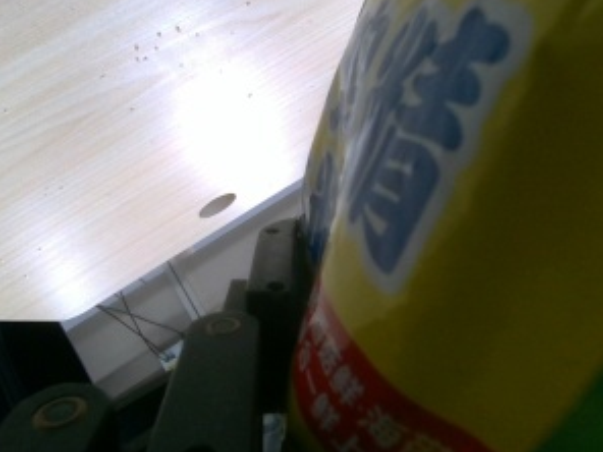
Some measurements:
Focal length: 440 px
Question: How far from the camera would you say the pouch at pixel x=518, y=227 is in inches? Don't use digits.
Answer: two inches

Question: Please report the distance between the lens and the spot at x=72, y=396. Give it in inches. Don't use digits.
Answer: three inches

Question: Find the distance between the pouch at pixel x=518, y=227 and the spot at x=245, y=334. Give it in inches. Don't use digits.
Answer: two inches

